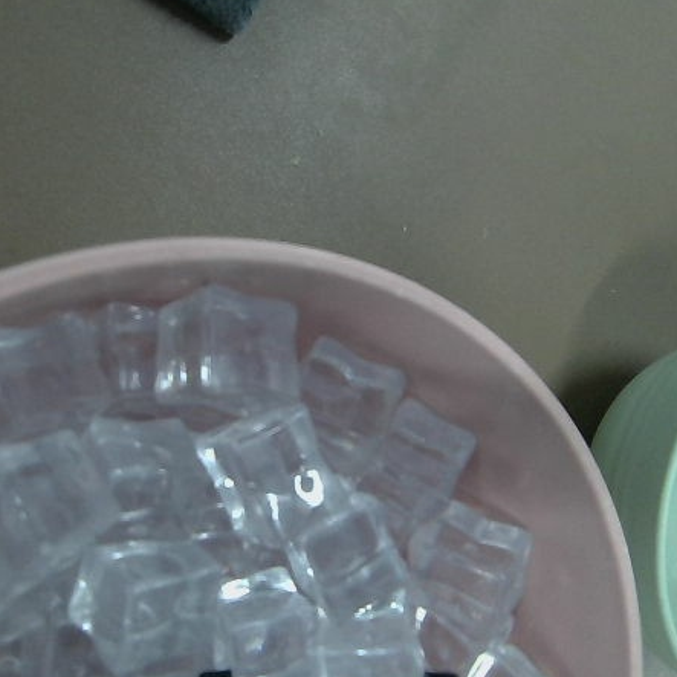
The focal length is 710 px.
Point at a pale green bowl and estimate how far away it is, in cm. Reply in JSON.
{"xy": [674, 439], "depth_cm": 22.2}
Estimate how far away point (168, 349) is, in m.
0.147
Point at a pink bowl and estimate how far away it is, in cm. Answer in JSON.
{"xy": [532, 471], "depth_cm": 16.3}
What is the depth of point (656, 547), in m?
0.220
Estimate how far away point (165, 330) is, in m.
0.145
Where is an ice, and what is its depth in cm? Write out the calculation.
Position in the image: (352, 395)
Opposite edges: (321, 452), (362, 358)
Apparent span = √((362 - 321)² + (452 - 358)²) = 103 px
Real span ≈ 2.5 cm
Distance = focal length · real span / apparent span = 710 · 2.5 / 103 = 17.2 cm
